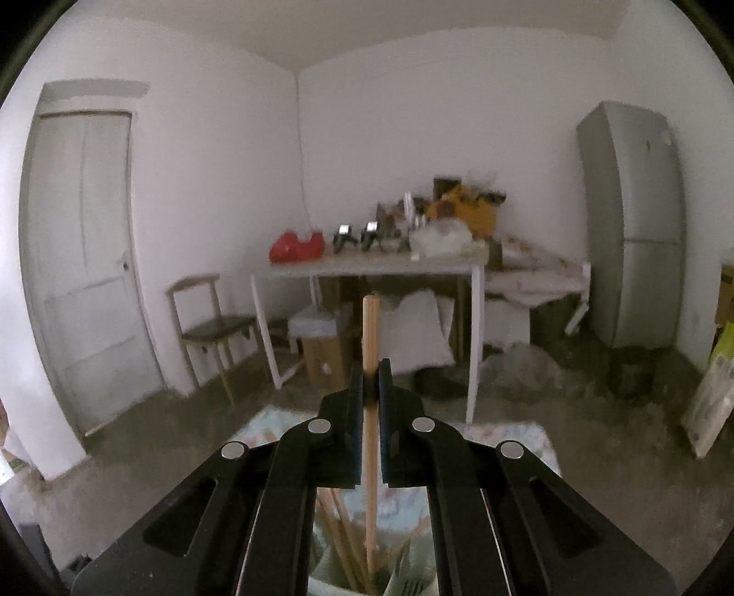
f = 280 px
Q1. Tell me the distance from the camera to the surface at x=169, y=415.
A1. Approx. 3.9 feet.

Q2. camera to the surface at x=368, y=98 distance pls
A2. Approx. 6.7 feet.

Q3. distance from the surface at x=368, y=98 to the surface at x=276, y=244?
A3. Approx. 5.7 feet.

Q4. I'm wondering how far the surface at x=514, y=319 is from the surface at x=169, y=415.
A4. Approx. 7.2 feet.

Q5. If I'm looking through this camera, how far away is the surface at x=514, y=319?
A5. Approx. 5.3 feet.

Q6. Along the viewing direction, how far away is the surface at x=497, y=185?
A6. Approx. 6.1 feet.

